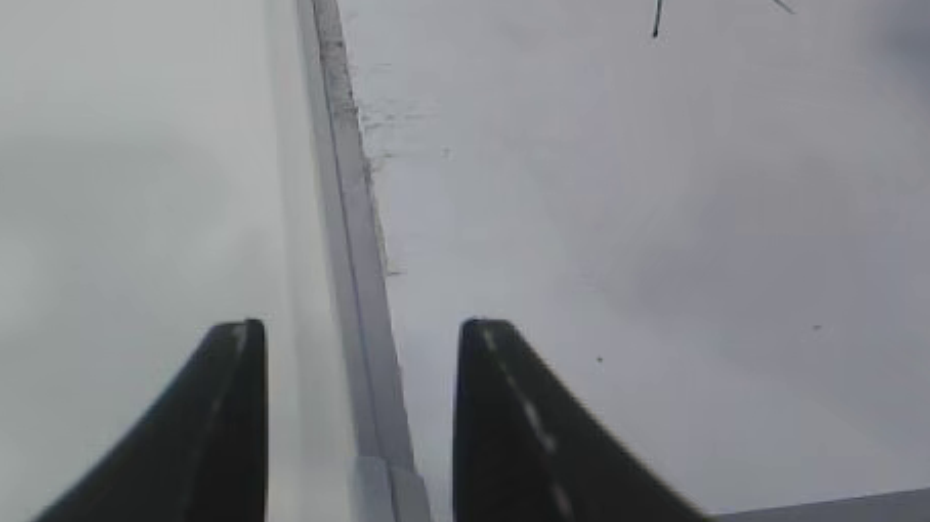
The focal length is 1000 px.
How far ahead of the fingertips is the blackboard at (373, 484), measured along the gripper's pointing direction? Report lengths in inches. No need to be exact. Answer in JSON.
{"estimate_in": 6}
